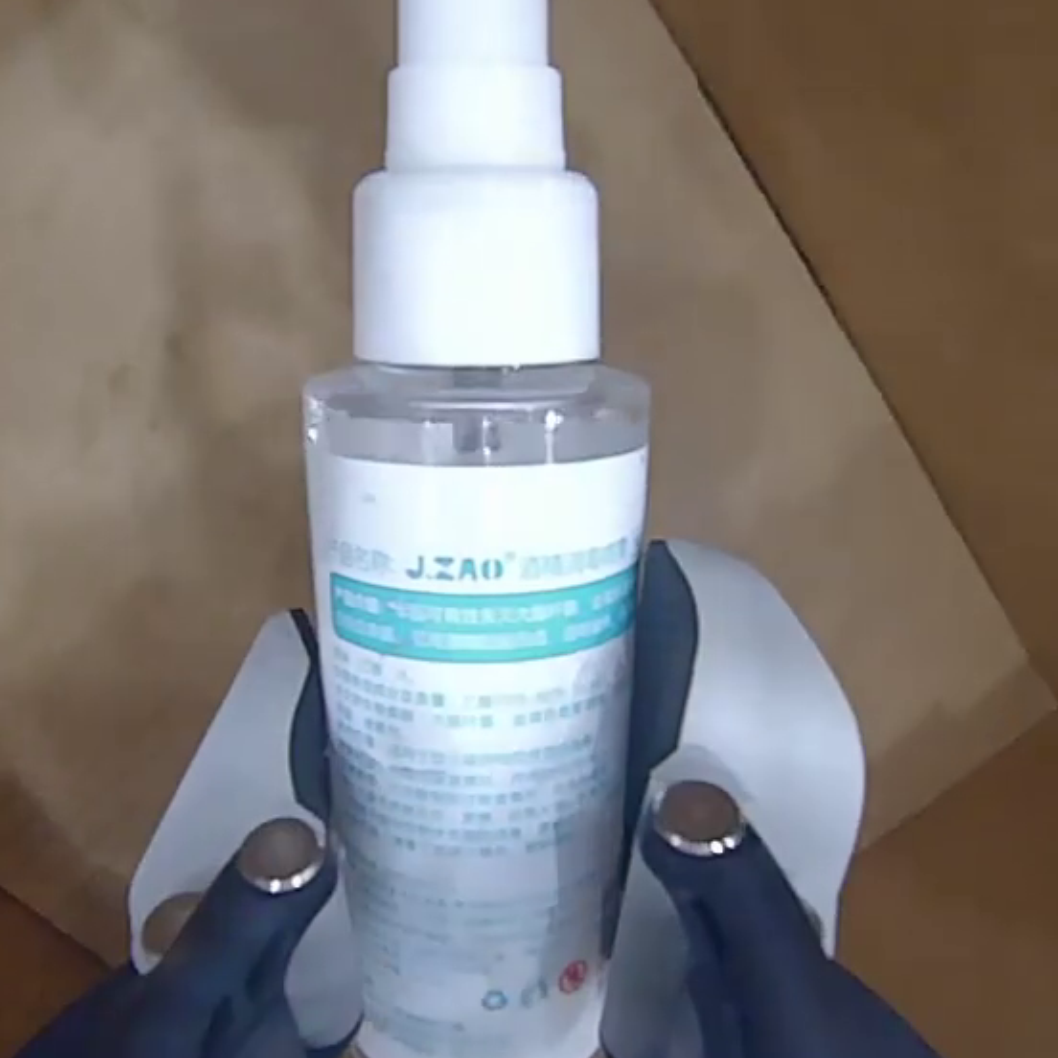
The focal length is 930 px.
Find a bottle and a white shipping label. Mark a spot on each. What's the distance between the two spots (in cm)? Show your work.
Bottle: pixel (472, 460), depth ≈ 9.1 cm
White shipping label: pixel (472, 600), depth ≈ 9.5 cm
Gap across the image ≈ 1.4 cm
Depth gap = 9.5 − 9.1 = 0.4 cm
Distance = √(gap across the image² + depth gap²) = √(1.4² + 0.4²) = 1.5 cm
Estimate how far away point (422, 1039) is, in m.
0.112
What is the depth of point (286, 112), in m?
0.161
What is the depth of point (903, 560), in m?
0.215
